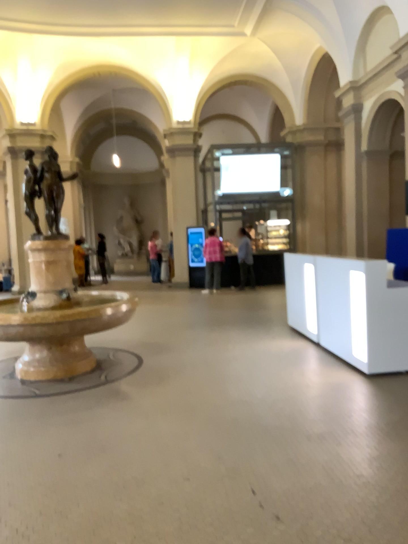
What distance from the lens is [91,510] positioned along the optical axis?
2482 mm

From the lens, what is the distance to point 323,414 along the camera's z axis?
3.67 metres

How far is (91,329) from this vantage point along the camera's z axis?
466cm

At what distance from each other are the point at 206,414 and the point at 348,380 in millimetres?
1565

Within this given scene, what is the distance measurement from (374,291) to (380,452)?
1.82 metres

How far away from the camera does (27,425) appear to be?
3.69 meters

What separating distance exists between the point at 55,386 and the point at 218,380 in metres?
1.63

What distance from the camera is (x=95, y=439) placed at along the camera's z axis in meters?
3.35

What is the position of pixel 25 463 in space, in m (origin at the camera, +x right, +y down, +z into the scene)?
(-1.19, 1.28, 3.05)

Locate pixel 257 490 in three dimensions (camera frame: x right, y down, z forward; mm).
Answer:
(296, 1250, 2600)

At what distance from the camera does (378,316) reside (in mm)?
4465

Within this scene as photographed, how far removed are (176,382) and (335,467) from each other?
6.91 feet

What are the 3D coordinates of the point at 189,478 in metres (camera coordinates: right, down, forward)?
(-0.10, 1.26, 2.77)

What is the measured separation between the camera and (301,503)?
2461 mm

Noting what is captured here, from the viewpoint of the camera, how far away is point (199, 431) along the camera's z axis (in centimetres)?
344

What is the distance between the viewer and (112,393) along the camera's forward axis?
4367 millimetres
